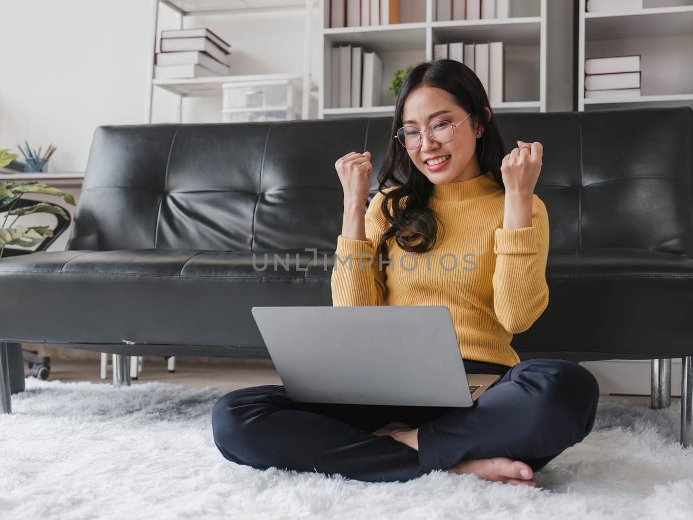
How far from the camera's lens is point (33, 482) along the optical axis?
1201 mm

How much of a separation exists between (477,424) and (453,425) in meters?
0.04

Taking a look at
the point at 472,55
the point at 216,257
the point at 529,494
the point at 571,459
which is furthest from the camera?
the point at 472,55

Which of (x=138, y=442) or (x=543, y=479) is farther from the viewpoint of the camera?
(x=138, y=442)

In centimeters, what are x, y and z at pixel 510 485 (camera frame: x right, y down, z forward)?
(25, 34, 109)

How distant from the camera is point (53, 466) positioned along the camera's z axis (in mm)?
1320

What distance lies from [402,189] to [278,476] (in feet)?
1.99

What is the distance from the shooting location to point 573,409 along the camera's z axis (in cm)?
106

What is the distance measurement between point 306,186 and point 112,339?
0.76 meters

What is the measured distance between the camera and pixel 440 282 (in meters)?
1.30

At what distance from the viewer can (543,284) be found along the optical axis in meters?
1.24

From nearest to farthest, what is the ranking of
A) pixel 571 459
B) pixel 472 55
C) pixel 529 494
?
1. pixel 529 494
2. pixel 571 459
3. pixel 472 55

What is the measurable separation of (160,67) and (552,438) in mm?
2491

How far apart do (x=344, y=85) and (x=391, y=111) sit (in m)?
0.23

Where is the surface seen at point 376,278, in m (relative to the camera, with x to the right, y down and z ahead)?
(0.06, 0.04, 1.40)

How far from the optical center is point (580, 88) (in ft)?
8.55

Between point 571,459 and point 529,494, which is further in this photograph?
point 571,459

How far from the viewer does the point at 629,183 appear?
74.7 inches

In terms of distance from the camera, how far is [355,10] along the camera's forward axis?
2.86m

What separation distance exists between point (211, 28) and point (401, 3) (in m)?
0.89

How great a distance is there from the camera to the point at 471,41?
2.95m

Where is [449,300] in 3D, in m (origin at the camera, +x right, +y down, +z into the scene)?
(0.19, 0.07, 1.30)

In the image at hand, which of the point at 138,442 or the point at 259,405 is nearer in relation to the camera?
the point at 259,405
